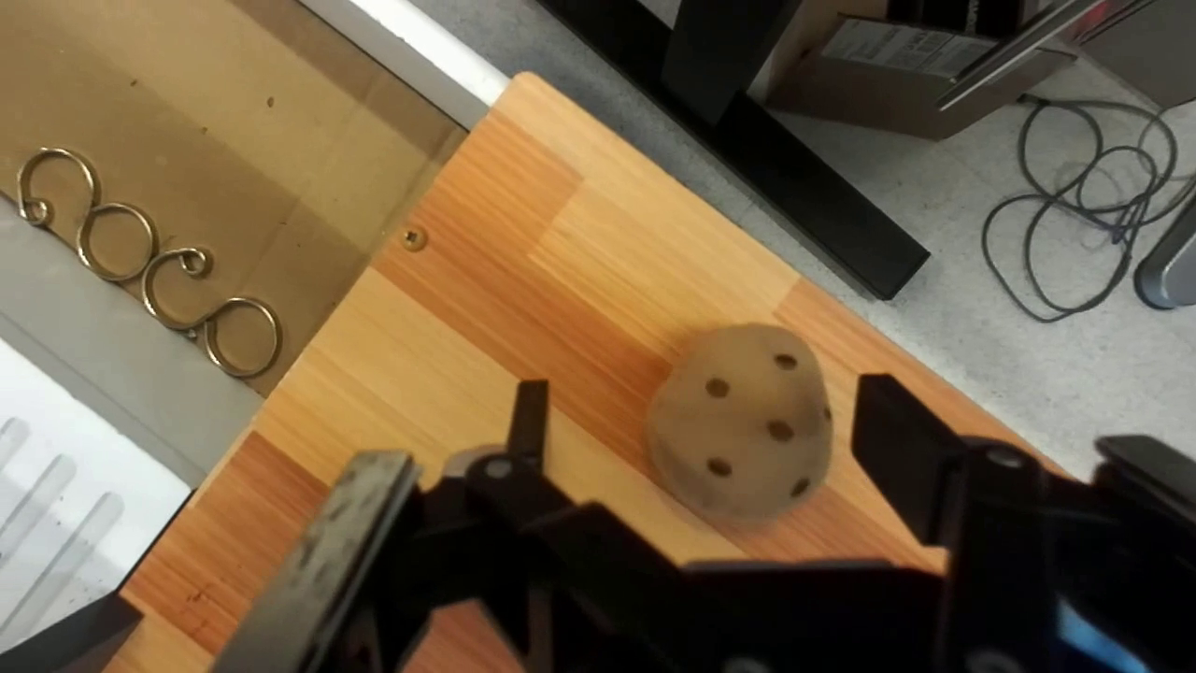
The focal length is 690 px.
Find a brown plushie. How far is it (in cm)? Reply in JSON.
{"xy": [747, 416], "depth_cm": 19.8}
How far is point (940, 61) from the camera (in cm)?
65.0
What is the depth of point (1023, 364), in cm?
81.7
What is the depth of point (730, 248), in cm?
21.3
